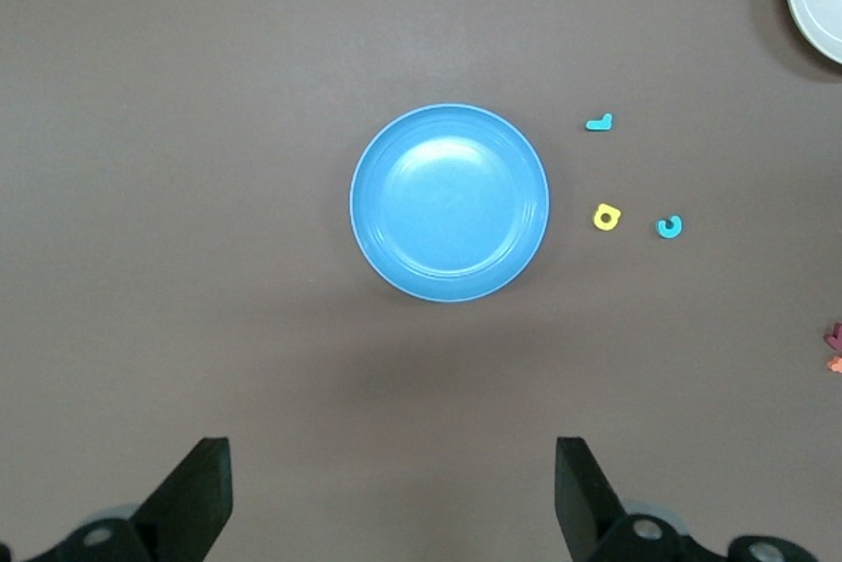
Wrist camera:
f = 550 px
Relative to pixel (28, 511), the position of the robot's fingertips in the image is higher.
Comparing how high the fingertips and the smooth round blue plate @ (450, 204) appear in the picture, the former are lower.
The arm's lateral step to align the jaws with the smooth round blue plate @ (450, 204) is 3.0 cm to the right.
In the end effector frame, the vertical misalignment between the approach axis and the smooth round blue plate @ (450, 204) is 6.4 cm up.
